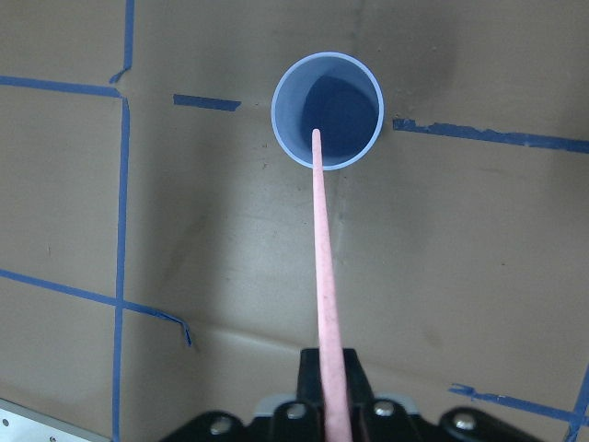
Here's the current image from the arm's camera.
Prompt: which of the spot at pixel (428,241) and the spot at pixel (51,158) does the camera see from farther away
Format: JSON
Response: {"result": "spot at pixel (51,158)"}

Prompt: Report the depth value at the spot at pixel (483,408). I need it in mm. Roughly is fine. Format: JSON
Response: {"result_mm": 406}

Prompt: Is the spot at pixel (166,146) nearer than 600 mm to the camera or not? Format: JSON
Response: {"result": true}

Prompt: Distance of the spot at pixel (458,372) from the lens? I need it in mm. Roughly is fine. Format: JSON
Response: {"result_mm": 407}

Prompt: Does the spot at pixel (91,400) sit beyond the 1000 mm mark from the camera? Format: JSON
Response: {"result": false}

